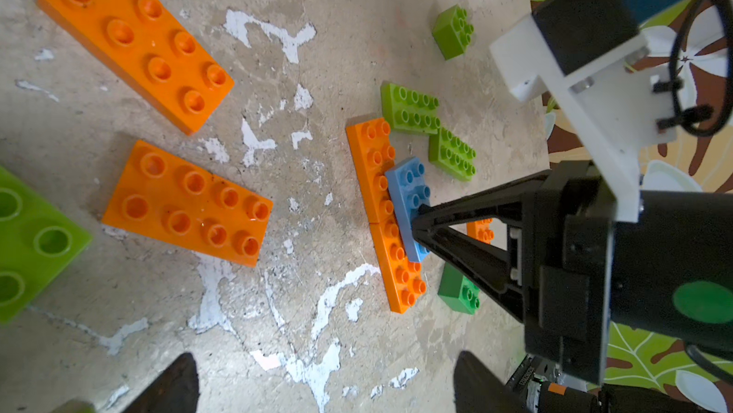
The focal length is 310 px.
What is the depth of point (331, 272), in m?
0.191
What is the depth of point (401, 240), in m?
0.221
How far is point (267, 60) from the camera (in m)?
0.171
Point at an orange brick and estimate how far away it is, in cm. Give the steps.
Pixel: (186, 202)
Edge pixels: (119, 180), (266, 229)
Apparent size = √((266 - 119)² + (229 - 180)²) = 155 px
Physical size ≈ 6.2 cm
Depth = focal length · physical size / apparent size = 310 · 6.2 / 155 = 12.4 cm
